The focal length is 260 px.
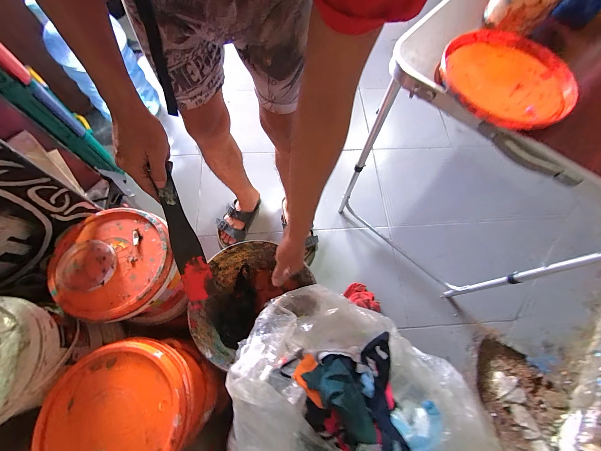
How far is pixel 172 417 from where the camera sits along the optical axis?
0.401 m

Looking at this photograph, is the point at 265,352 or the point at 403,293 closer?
the point at 265,352

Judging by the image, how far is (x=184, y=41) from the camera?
474 mm

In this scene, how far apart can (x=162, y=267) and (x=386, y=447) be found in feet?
1.727

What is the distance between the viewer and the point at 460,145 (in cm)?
121.3

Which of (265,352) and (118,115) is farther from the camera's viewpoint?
(265,352)

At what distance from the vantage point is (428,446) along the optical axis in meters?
0.483

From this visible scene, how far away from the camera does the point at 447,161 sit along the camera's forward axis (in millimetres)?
1240

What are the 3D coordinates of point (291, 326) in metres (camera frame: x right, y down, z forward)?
(-0.018, 0.204, 0.518)

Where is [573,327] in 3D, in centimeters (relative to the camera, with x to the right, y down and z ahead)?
(104.2, 38.8, 98.2)

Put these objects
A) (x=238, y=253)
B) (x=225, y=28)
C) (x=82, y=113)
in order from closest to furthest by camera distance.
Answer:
(x=225, y=28), (x=238, y=253), (x=82, y=113)

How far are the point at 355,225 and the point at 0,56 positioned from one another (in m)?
1.162

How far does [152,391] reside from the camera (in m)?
0.414

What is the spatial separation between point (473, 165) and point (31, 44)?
1821mm

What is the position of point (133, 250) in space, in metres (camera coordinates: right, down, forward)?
(-0.329, 0.050, 0.508)

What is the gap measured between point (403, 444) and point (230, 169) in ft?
2.550

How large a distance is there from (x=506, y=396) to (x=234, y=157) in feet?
3.971

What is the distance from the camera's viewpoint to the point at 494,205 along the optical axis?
1.180m

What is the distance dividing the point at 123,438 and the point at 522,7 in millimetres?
978

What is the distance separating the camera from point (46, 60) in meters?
0.962

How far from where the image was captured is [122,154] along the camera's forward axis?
0.360 meters

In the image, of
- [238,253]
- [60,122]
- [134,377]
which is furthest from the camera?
[60,122]

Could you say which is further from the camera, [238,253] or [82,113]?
[82,113]
